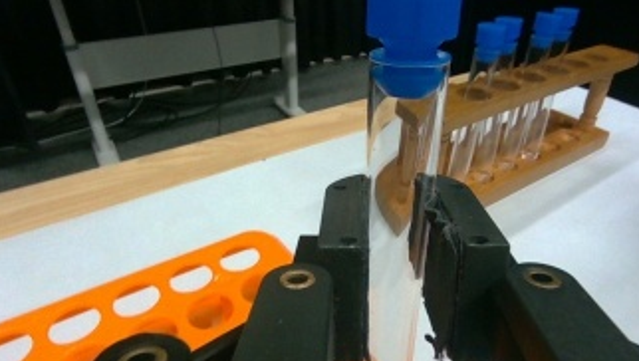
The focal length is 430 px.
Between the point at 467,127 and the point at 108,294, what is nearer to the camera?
the point at 108,294

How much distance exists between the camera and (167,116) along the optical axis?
1900 mm

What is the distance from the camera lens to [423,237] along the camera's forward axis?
8.0 cm

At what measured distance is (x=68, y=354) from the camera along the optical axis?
0.157 m

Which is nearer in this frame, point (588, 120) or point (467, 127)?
point (467, 127)

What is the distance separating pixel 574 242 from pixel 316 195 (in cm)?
18.1

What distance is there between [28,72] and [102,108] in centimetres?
27.5

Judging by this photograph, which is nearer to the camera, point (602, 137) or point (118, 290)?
point (118, 290)

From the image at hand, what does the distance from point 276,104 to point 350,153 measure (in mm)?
1641

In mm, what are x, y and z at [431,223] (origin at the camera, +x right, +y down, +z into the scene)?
(21, 8, 80)

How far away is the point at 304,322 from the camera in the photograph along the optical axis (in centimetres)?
6.0

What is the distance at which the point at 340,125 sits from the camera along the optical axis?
0.464m

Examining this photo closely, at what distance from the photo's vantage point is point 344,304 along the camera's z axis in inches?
3.07

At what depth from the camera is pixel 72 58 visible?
141.1cm

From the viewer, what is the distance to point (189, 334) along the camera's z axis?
0.162 m

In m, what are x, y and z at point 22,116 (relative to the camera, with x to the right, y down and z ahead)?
(-0.898, -0.194, 1.387)

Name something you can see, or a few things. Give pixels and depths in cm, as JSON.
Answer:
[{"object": "blue-capped tube", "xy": [399, 219], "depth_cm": 7.6}]

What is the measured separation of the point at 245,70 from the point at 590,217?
2126 mm
